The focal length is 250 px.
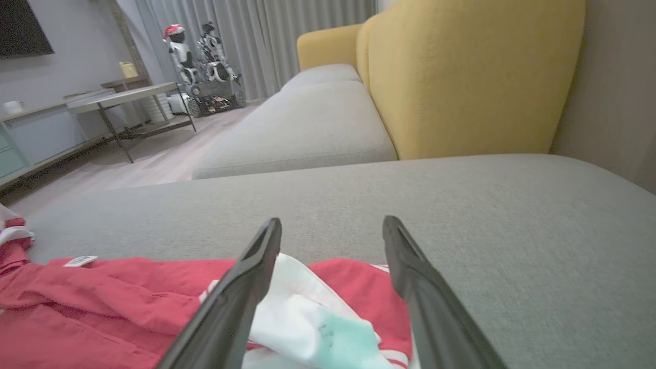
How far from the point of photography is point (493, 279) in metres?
0.215

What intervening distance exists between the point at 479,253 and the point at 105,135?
3.054m

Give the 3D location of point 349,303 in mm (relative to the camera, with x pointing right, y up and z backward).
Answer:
(16, -75, -193)

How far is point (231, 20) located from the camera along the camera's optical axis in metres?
3.148

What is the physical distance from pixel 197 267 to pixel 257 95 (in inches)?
151.56

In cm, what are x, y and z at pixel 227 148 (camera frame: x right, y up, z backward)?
(-27.9, 15.6, -69.6)

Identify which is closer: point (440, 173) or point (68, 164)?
point (440, 173)

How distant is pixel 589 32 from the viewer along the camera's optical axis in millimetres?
414

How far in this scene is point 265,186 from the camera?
41.3 cm

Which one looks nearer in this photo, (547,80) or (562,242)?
(562,242)

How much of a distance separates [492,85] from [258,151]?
0.532 meters

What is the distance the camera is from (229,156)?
2.192 feet

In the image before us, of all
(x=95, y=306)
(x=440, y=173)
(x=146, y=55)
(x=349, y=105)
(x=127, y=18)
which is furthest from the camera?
(x=146, y=55)

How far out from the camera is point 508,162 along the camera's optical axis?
1.319 ft

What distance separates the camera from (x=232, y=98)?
313.1cm

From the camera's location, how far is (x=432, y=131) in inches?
20.72

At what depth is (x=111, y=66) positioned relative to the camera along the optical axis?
2685 millimetres

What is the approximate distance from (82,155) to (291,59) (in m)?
2.600

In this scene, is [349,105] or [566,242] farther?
[349,105]

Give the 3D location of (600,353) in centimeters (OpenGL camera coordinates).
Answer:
(18.5, -10.1, -15.9)

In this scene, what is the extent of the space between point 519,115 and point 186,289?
24.32 inches

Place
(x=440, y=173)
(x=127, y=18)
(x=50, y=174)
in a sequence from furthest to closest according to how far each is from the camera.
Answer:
(x=127, y=18) → (x=50, y=174) → (x=440, y=173)

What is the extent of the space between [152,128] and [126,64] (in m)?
0.712
